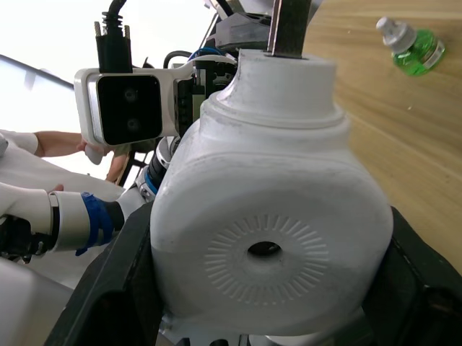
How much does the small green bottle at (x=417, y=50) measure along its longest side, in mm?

83 millimeters.

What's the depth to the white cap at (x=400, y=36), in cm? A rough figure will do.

31 centimeters.

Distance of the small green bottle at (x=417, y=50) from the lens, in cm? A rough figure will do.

32 centimeters.

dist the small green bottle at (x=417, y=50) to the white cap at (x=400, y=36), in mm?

28 millimeters.

